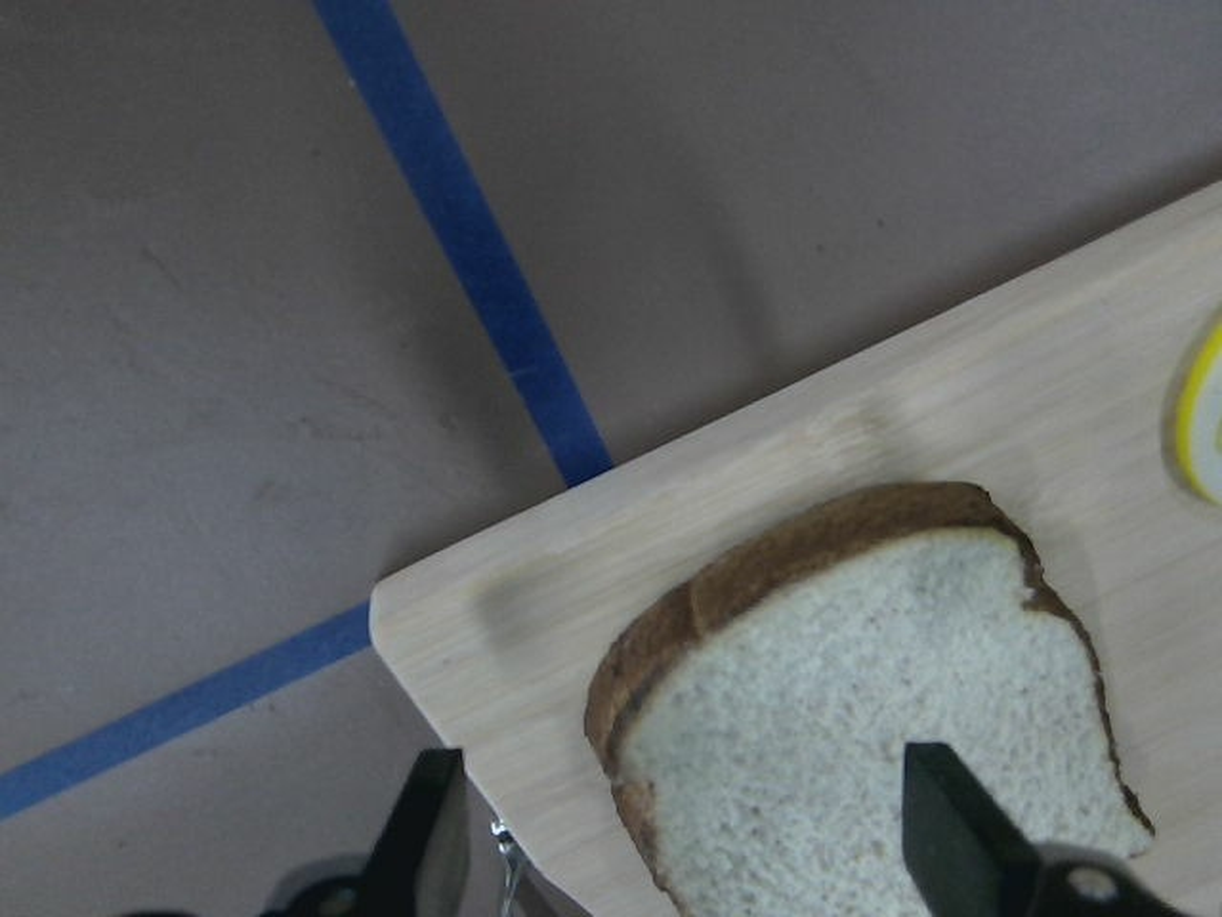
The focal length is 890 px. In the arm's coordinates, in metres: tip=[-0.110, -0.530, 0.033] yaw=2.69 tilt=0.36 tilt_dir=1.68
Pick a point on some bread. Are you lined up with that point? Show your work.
Bread: at (892, 619)
Spot straight below the gripper: (666, 740)
Gap right in the picture ≈ 0.043 m
Gap up in the picture ≈ 0.022 m
Picture right, in the arm's axes = (cos(yaw), sin(yaw)) = (cos(2.69), sin(2.69)) = (-0.900, 0.436)
Picture up, in the arm's axes = (-sin(yaw), cos(yaw)) = (-0.436, -0.900)
Move = gap right × picture right + gap up × picture up = 0.043 × (-0.900, 0.436) + 0.022 × (-0.436, -0.900) = (-0.048, -0.001) m
Target = tip + move = (-0.110, -0.530) + (-0.048, -0.001) = (-0.158, -0.531) m
Distance to move = √((-0.048)² + (-0.001)²) = 0.048 m
Lined up (within 0.02 m)? 0.048 ≥ 0.02, so no
